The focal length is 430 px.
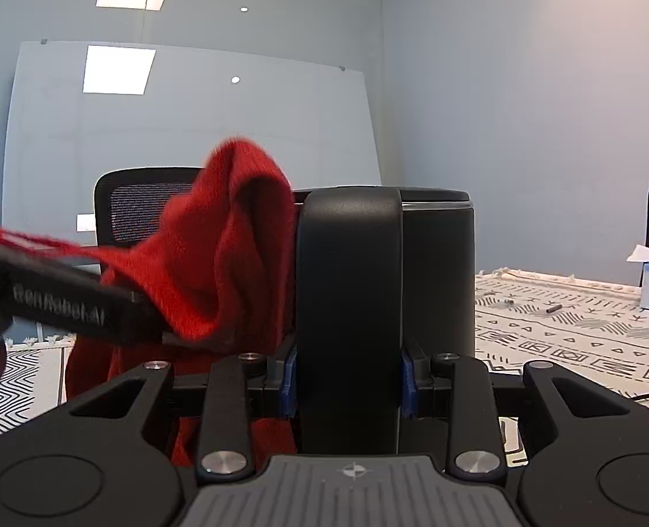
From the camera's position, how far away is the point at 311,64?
6.921 feet

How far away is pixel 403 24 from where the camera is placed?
7.342ft

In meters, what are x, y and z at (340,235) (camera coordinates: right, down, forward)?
(0.004, -0.007, 0.109)

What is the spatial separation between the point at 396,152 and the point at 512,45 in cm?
91.9

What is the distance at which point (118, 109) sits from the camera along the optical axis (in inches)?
63.79

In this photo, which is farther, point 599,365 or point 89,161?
point 89,161

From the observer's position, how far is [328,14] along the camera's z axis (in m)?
2.19

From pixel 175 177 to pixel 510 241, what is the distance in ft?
4.87

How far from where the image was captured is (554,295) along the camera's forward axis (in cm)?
67.5

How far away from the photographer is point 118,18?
163.9 cm

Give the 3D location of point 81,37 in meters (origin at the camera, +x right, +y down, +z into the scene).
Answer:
(-1.140, -1.010, 1.560)

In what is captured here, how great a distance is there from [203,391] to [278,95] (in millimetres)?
2104

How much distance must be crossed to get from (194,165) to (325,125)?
720mm

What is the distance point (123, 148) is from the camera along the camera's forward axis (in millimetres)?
1631

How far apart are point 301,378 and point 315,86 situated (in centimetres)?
221.7

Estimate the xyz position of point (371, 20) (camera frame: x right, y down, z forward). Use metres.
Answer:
(0.267, -1.483, 2.336)

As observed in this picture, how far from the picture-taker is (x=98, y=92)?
157.9 cm

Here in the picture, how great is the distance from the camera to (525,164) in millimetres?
1730

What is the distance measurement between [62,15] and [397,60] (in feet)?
6.06

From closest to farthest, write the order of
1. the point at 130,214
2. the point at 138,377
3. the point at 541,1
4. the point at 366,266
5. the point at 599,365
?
the point at 138,377, the point at 366,266, the point at 599,365, the point at 130,214, the point at 541,1

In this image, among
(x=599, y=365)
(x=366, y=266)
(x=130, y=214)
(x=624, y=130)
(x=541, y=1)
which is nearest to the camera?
(x=366, y=266)

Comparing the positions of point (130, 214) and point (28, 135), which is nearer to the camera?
point (130, 214)

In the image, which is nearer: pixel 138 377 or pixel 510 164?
pixel 138 377
